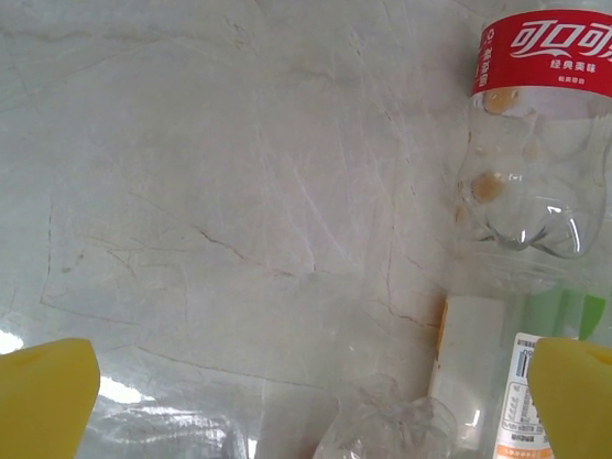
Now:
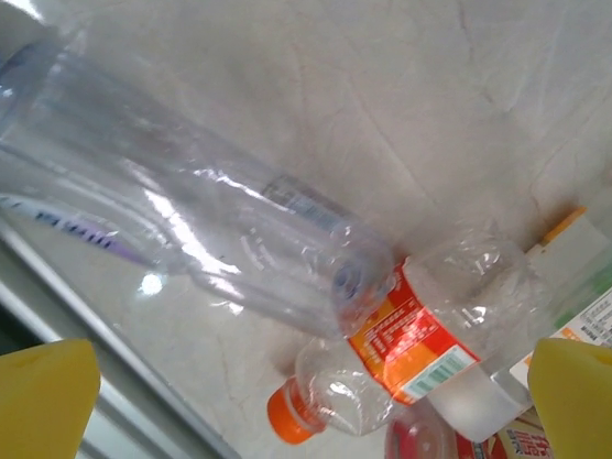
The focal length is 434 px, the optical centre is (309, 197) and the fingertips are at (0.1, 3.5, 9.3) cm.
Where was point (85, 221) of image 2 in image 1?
out of view
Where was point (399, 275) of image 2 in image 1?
out of view
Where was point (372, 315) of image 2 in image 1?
out of view
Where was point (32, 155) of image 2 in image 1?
out of view
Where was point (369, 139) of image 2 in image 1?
[198, 380]
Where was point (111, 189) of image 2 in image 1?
out of view
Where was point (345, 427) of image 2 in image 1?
out of view
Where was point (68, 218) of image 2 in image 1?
out of view
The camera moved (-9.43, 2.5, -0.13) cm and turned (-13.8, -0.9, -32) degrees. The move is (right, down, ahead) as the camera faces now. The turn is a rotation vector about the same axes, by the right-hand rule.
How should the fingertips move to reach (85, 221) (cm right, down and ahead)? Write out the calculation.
In image 1: out of view, so can't triangulate
Depth ≈ 14.8 cm
Right of the camera = (x - centre x) * depth / focal length = (85 - 309) * 14.8 / 434 = -7.6 cm
Down from the camera = (y - centre y) * depth / focal length = (221 - 197) * 14.8 / 434 = 0.8 cm
From the fingertips = (right, down, depth) - fingertips = (-7.6, 0.8, 14.8) - (0.1, 3.5, 9.3) = (-7.7, -2.7, 5.5) cm
Would the fingertips close on that exact spot? no
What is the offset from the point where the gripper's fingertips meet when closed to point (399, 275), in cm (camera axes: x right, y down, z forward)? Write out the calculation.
In image 1: out of view, so can't triangulate
Depth ≈ 20.0 cm
Right of the camera = (x - centre x) * depth / focal length = (399 - 309) * 20.0 / 434 = 4.1 cm
Down from the camera = (y - centre y) * depth / focal length = (275 - 197) * 20.0 / 434 = 3.6 cm
From the fingertips = (right, down, depth) - fingertips = (4.1, 3.6, 20.0) - (0.1, 3.5, 9.3) = (4.0, 0.1, 10.7) cm
Would the fingertips close on that exact spot? no
